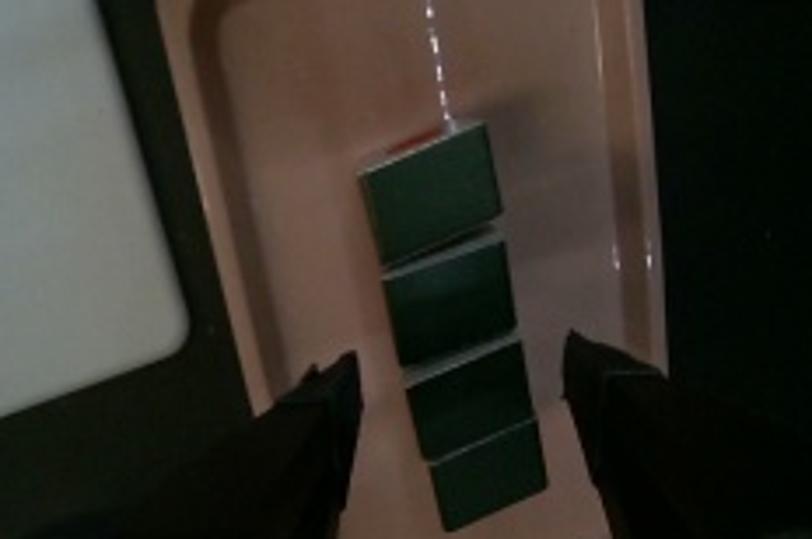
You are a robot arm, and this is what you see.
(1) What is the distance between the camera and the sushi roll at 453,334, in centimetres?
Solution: about 15.8 cm
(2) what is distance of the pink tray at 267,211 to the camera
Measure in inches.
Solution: about 7.1 in
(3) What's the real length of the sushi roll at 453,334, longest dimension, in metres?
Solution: about 0.034 m
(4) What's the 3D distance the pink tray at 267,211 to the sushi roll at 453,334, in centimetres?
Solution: about 7.1 cm
